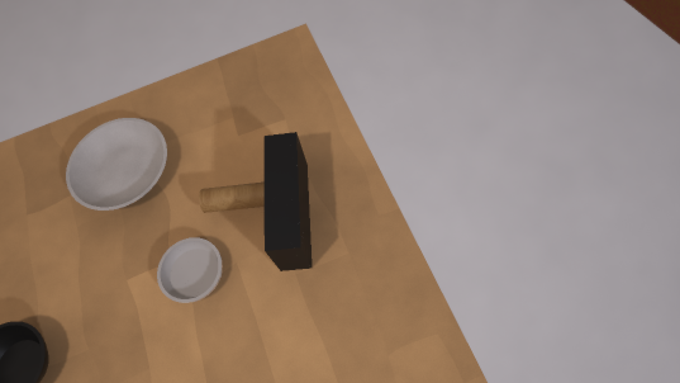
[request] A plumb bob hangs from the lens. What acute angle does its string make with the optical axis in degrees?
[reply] 26
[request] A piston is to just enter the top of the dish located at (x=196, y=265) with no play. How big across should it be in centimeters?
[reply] 4.7
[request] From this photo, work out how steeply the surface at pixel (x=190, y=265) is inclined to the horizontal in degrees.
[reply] 0
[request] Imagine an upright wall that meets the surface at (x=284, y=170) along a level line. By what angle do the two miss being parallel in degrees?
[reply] 90
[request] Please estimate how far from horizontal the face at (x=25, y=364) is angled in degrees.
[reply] 0
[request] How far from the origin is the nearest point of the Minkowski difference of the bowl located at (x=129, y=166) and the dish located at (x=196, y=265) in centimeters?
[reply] 5.2
